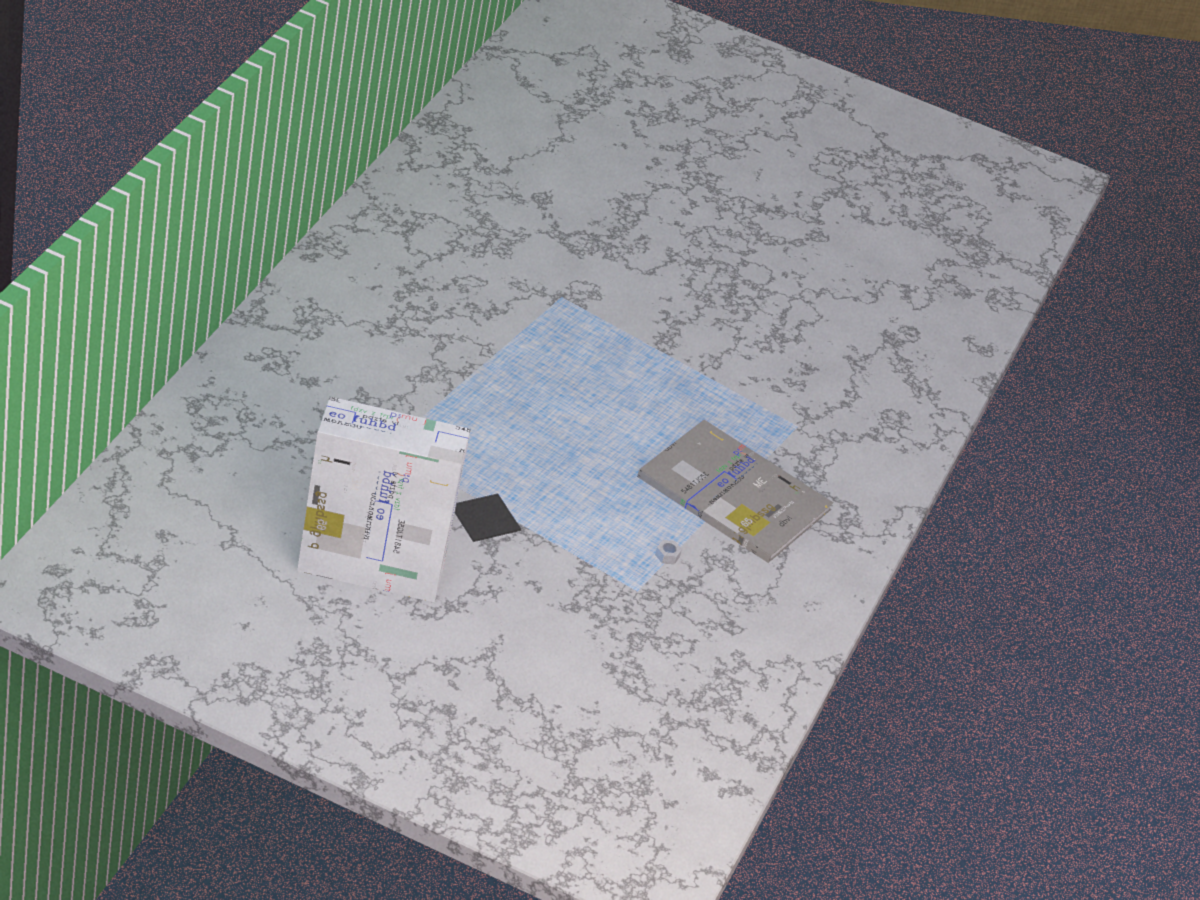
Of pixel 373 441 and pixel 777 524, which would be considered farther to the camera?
pixel 777 524

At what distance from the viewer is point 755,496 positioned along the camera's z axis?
3.385 meters

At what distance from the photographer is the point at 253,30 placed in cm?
551.6

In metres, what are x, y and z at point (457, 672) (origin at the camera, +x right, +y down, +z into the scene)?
(-0.156, 0.243, 3.108)

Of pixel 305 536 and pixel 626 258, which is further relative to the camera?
pixel 626 258

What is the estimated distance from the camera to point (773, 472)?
3.423m

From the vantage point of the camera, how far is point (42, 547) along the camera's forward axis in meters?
3.137

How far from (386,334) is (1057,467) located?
71.61 inches

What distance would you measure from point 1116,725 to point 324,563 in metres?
1.797

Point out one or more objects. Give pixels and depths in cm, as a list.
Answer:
- tile [486,517]: 329.1 cm
- book [735,490]: 338.7 cm

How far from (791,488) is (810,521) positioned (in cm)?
5.7

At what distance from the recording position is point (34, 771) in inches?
137.26

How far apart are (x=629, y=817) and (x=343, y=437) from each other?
1.659ft

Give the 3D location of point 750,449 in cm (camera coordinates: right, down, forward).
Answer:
(18.3, -0.1, 344.6)

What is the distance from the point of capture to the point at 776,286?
371.3 cm

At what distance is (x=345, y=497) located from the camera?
3.094 m

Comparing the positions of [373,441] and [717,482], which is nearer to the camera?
[373,441]

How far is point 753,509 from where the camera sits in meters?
3.368
